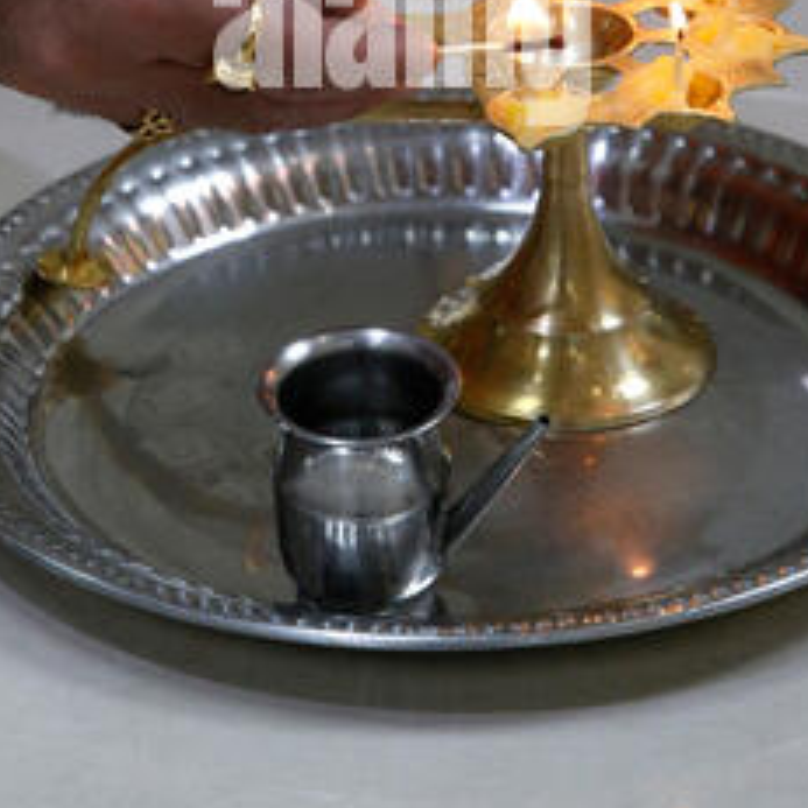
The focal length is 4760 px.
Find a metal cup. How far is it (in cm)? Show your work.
Position in the image: (372, 466)
Edges: (362, 330), (379, 610)
Size in the image = sqrt((379 - 362)^2 + (610 - 330)^2) = 281 px
Real size ≈ 5.8 cm
Depth = focal length * real size / size in the image = 4760 * 5.8 / 281 = 98.2 cm
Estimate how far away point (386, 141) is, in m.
1.148
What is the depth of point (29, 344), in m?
1.084
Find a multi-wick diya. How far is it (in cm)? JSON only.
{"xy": [550, 106], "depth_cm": 100.8}
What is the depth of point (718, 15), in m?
1.043
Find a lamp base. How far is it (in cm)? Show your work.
Position in the image: (571, 323)
Edges: (508, 260), (655, 414)
Size in the image = sqrt((655 - 508)^2 + (414 - 260)^2) = 213 px
Real size ≈ 4.7 cm
Depth = focal length * real size / size in the image = 4760 * 4.7 / 213 = 105.0 cm
